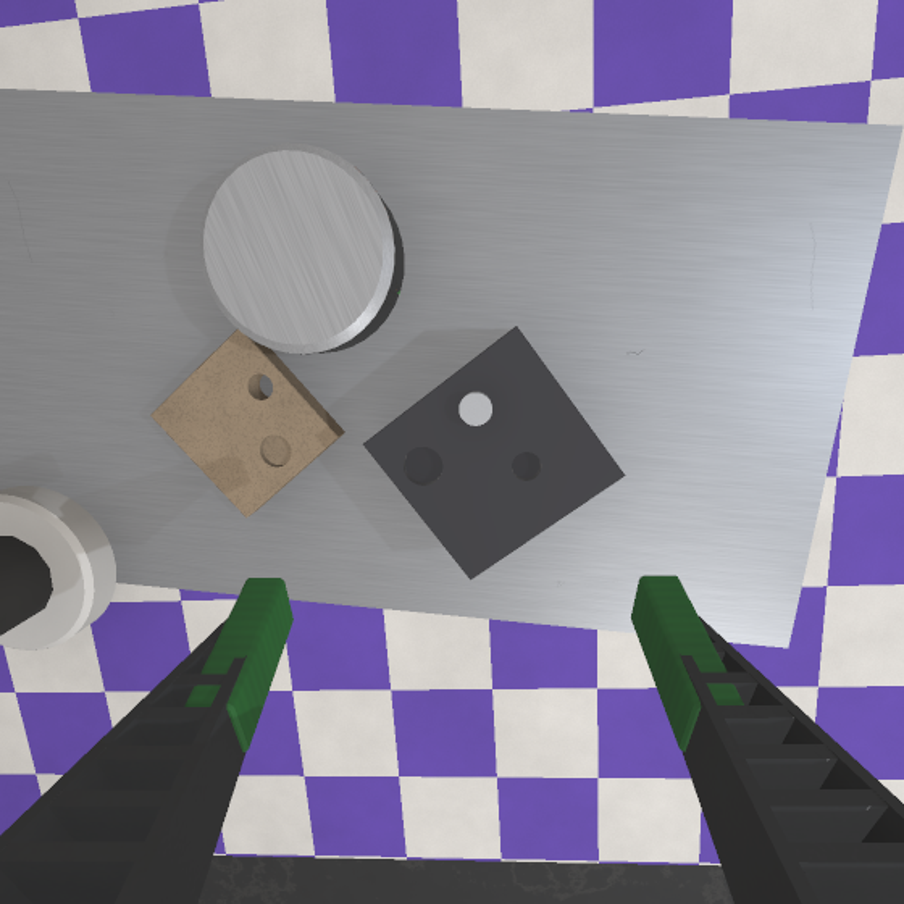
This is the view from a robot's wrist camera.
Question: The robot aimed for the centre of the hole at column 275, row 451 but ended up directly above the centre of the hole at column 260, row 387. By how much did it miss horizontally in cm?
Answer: 3.2

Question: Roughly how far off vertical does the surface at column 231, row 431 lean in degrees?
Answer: 90

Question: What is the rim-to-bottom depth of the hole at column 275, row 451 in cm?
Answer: 0.4

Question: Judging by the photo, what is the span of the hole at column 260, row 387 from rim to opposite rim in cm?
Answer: 1.3

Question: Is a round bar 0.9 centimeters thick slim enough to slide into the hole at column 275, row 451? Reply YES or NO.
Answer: YES

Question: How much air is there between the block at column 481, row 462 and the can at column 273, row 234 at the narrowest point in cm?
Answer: 3.9

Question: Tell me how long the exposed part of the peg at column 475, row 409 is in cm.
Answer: 0.6

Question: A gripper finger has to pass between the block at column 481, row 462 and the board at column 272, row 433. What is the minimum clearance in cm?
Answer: 1.9

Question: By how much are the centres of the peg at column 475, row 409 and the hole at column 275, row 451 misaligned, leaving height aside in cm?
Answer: 10.3

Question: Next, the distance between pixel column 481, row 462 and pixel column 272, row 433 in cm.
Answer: 10.8

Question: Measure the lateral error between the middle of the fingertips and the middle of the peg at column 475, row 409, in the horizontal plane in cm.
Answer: 2.6

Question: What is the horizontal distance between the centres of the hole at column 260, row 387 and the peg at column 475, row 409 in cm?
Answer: 10.5

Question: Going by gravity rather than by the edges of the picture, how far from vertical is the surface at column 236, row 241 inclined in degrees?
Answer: 90

